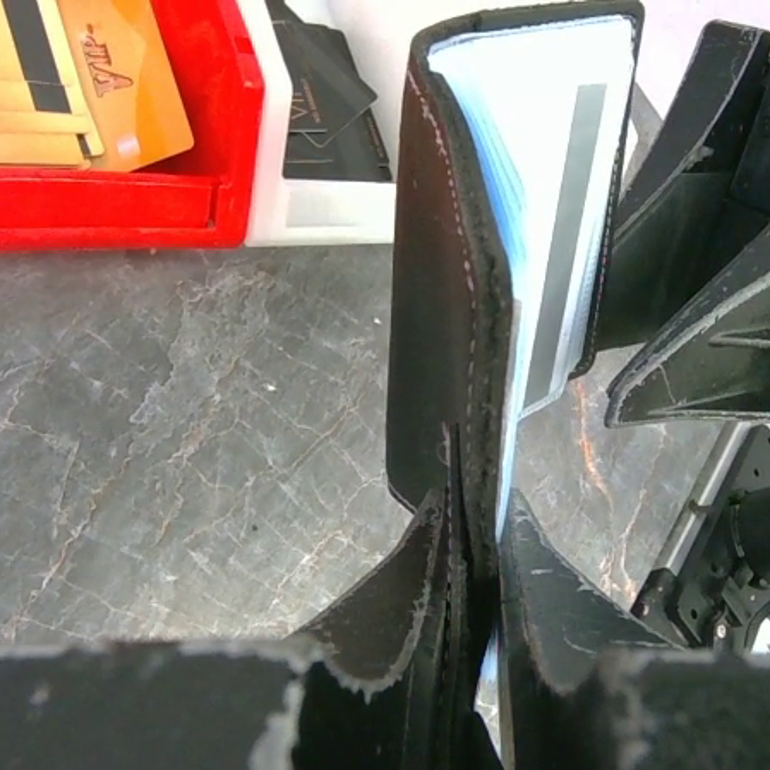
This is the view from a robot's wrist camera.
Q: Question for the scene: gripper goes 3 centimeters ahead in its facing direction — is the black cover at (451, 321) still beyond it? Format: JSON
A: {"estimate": false}
